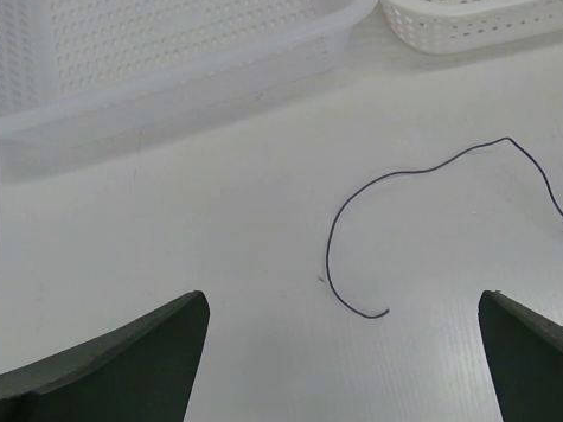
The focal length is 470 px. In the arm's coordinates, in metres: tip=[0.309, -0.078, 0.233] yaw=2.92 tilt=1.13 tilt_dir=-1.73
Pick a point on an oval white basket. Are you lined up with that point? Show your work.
Oval white basket: pixel (436, 7)
Where the gripper would land if lowered vertically: (380, 337)
Gap right in the picture ~ 0.048 m
Gap up in the picture ~ 0.222 m
Picture right, in the arm's axes = (cos(yaw), sin(yaw)) = (cos(2.92), sin(2.92)) = (-0.976, 0.220)
Picture up, in the arm's axes = (-sin(yaw), cos(yaw)) = (-0.220, -0.976)
Move = gap right * picture right + gap up * picture up = 0.048 * (-0.976, 0.220) + 0.222 * (-0.220, -0.976) = (-0.096, -0.206) m
Target = tip + move = (0.309, -0.078) + (-0.096, -0.206) = (0.213, -0.284) m
Distance to move = sqrt((-0.096)**2 + (-0.206)**2) = 0.227 m
Lined up (within 0.02 m)? 0.227 >= 0.02, so no
